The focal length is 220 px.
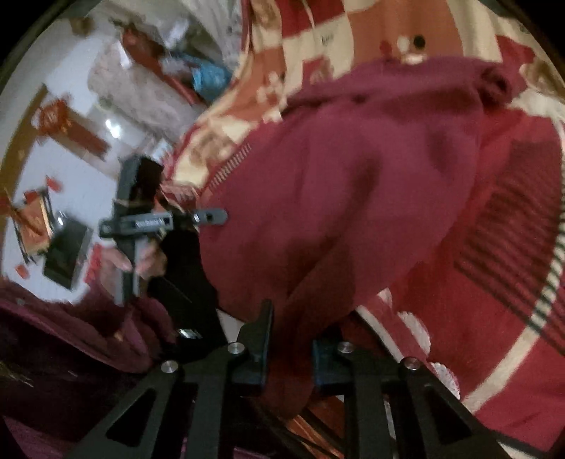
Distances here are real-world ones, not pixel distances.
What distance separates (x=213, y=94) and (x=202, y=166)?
28.13 inches

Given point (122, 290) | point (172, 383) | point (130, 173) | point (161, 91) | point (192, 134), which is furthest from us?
point (161, 91)

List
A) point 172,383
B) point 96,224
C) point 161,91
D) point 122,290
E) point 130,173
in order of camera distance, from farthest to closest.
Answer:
1. point 96,224
2. point 161,91
3. point 122,290
4. point 130,173
5. point 172,383

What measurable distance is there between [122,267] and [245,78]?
0.703 metres

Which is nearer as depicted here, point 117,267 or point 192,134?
point 117,267

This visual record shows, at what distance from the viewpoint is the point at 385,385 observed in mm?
64

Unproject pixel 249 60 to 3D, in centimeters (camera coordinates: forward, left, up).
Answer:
(53.8, 11.4, 64.1)

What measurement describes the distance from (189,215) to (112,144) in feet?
6.174

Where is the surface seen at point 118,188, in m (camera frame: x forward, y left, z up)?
(0.214, 0.211, 0.075)

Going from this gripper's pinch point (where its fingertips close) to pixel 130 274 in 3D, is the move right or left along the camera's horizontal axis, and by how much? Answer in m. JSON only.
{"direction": "left", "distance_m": 0.212}

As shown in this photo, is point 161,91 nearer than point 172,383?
No

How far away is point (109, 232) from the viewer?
0.686ft

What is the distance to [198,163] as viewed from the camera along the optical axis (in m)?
0.574

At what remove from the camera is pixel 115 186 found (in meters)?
1.491

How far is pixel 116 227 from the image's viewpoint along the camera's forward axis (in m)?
0.208

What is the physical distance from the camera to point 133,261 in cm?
24.4

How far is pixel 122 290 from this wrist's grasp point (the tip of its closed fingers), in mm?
259

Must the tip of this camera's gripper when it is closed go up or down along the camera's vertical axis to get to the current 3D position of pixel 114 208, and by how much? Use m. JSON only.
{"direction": "up", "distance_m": 0.086}

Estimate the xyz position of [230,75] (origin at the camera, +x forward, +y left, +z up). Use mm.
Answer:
(882, 284, 923)

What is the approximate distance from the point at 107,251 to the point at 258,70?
698 mm

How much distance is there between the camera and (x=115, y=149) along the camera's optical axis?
1.313m

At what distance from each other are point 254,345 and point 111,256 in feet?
0.888

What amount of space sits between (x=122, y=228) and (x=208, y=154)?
445mm

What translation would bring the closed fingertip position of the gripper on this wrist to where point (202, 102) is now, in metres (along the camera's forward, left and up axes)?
(0.829, 0.451, 0.840)

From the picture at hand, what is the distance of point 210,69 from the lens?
2.619 ft

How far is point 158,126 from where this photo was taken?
134.9 centimetres

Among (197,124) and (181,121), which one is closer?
(197,124)
